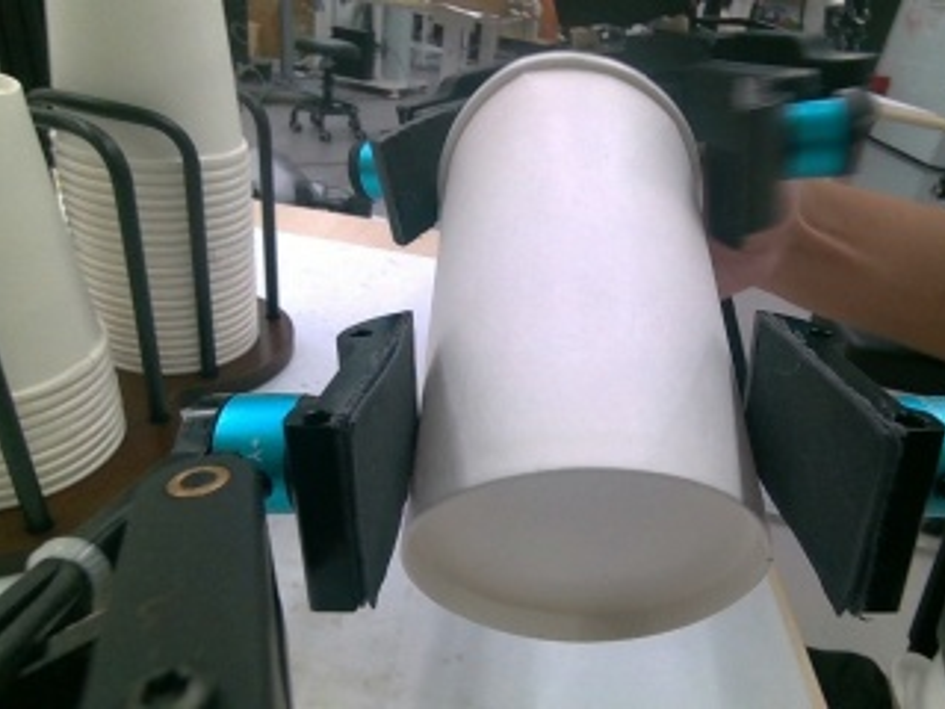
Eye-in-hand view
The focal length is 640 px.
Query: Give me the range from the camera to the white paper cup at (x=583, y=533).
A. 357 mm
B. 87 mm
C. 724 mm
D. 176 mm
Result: B
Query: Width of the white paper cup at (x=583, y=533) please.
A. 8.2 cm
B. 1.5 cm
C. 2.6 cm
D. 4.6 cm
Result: D
